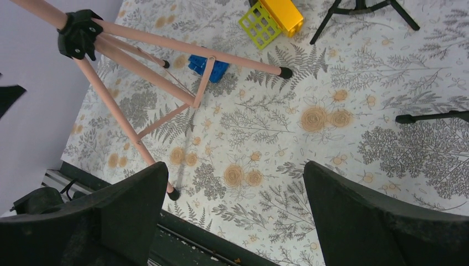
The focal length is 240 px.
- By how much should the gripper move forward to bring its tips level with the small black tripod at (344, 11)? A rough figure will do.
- 33 centimeters
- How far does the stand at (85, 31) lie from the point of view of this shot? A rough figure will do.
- 27 centimeters
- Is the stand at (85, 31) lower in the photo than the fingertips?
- No
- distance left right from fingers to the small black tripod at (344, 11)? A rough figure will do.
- Right by 18 centimeters
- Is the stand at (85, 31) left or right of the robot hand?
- Left
